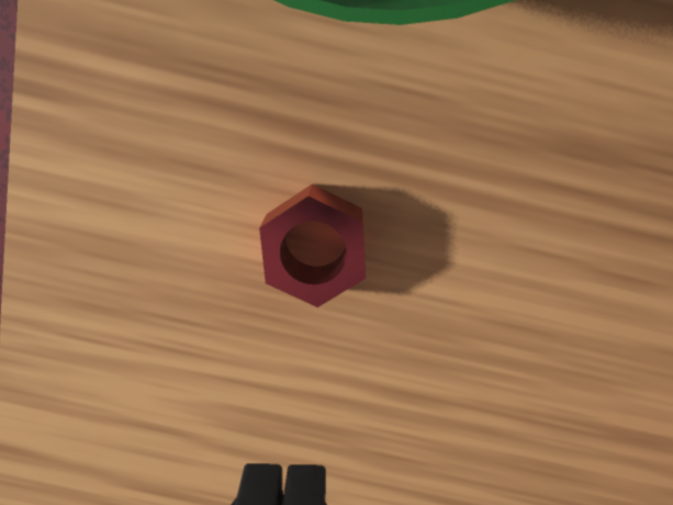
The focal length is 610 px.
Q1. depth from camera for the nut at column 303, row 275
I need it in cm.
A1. 19.9 centimeters.

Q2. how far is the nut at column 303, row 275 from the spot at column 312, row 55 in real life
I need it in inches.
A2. 2.7 inches.

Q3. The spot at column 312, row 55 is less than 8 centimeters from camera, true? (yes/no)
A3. No.

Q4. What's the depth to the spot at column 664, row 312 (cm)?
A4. 21.0 centimeters.

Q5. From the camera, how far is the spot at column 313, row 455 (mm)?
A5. 234 millimeters.

